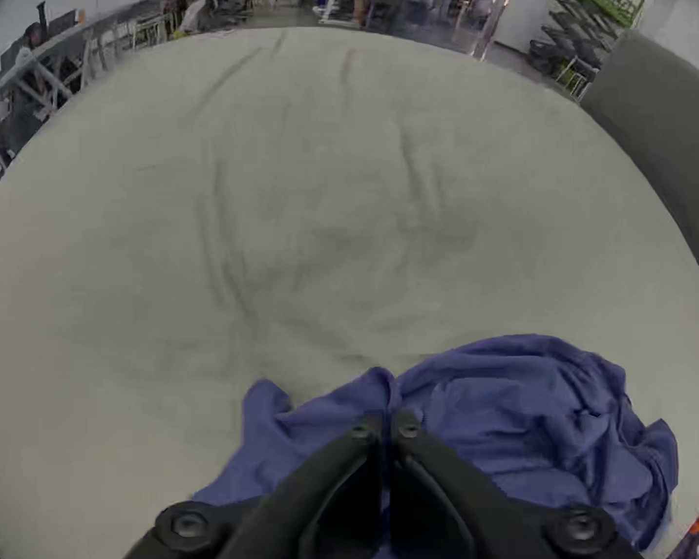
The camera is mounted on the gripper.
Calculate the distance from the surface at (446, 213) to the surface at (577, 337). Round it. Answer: about 20 centimetres
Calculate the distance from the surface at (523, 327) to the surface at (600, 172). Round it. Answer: about 57 centimetres
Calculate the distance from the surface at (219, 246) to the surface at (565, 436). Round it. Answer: about 33 centimetres
